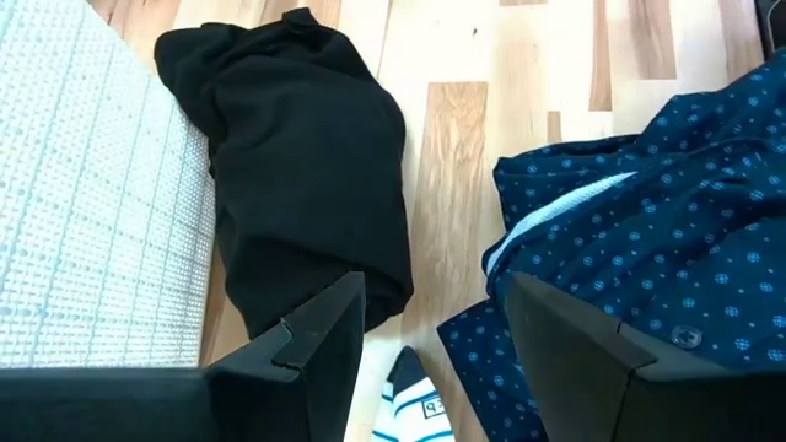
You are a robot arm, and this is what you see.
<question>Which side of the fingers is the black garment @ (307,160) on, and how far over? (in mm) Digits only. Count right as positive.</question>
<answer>-61</answer>
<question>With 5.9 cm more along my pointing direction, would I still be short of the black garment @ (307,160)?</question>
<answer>yes</answer>
